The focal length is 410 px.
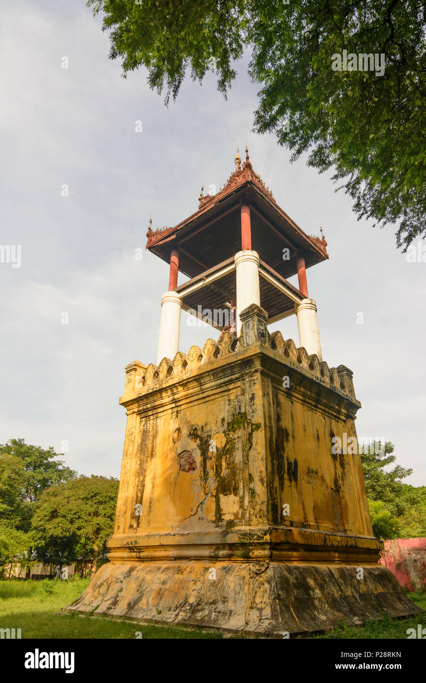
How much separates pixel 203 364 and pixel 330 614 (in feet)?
12.5

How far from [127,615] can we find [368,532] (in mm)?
4492

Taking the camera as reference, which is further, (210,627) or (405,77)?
(405,77)

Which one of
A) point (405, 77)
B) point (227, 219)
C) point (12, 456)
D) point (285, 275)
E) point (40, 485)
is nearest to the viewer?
point (405, 77)

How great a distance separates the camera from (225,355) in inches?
260

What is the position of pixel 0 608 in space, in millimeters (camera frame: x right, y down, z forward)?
(-4285, 5385, 8297)

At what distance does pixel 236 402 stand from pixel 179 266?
45.1 feet

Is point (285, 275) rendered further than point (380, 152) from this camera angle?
Yes

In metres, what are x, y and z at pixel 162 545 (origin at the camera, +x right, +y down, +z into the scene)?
(-0.76, 3.07, 6.20)

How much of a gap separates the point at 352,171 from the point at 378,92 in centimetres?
113

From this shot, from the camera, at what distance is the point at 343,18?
5262 mm

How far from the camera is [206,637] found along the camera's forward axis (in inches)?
168

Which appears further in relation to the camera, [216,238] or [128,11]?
[216,238]

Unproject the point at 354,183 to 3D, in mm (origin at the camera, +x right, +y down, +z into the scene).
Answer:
(2725, -3037, 7910)

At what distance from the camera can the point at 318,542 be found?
5734 millimetres

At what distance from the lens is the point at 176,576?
18.5 feet

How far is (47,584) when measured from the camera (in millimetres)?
16344

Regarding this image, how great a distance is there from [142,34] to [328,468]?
690 cm

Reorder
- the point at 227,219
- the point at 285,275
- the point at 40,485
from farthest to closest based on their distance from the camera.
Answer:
the point at 40,485, the point at 285,275, the point at 227,219

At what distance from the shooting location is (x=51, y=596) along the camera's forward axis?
14.4m

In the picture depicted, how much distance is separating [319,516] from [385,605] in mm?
1623

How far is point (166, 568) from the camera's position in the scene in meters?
5.90

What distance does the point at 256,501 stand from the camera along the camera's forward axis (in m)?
5.26
